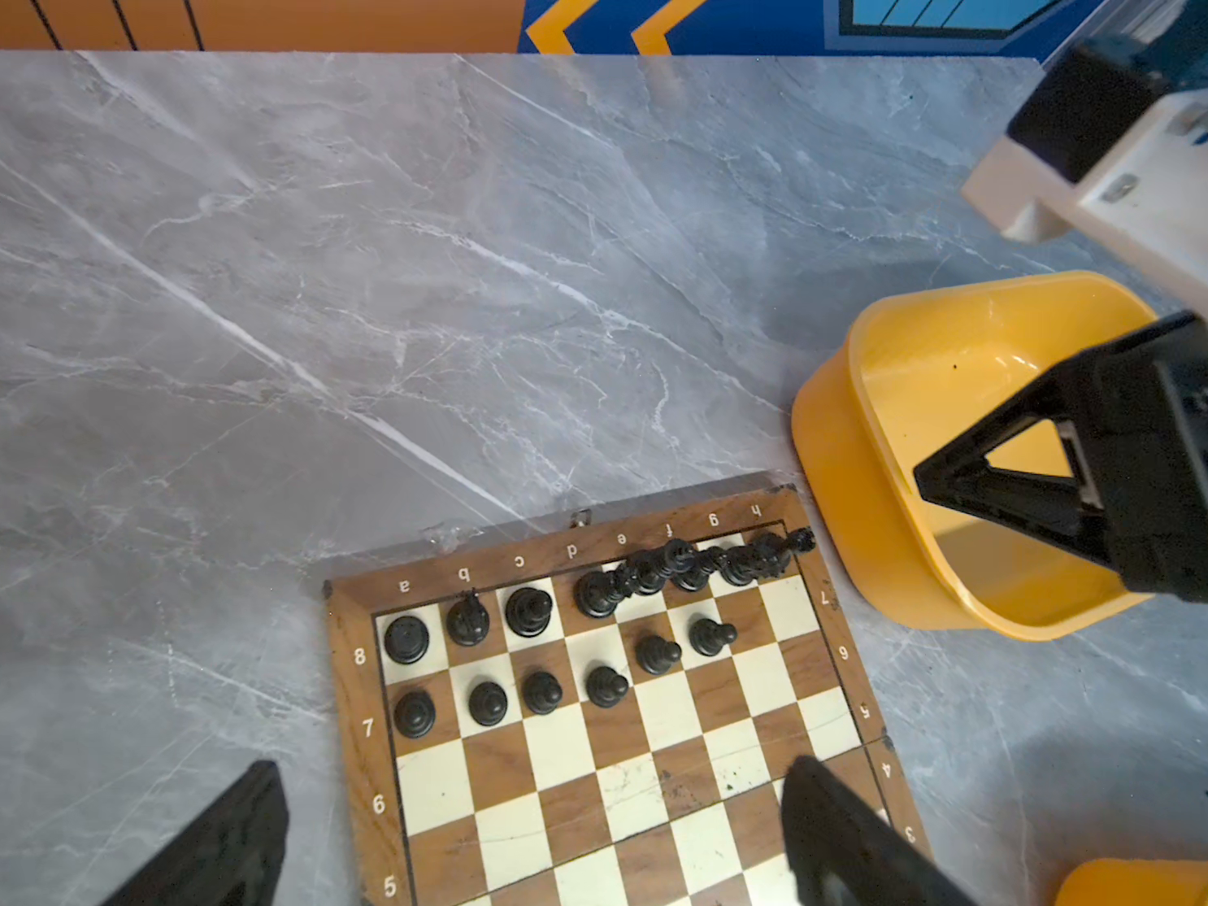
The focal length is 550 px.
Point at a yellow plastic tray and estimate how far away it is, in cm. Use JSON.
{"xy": [939, 354], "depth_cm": 35.5}
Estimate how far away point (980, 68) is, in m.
0.508
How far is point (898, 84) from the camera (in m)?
0.470
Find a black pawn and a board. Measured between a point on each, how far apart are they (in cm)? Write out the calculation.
Black pawn: pixel (413, 709), depth: about 21.1 cm
Board: pixel (570, 842), depth: about 21.5 cm
Difference in the image plane: about 7.9 cm
Depth difference = 21.5 - 21.1 = 0.4 cm
Total distance = sqrt(difference in the image plane^2 + depth difference^2) = sqrt(7.9^2 + 0.4^2) = 7.9 cm
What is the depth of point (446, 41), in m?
0.371
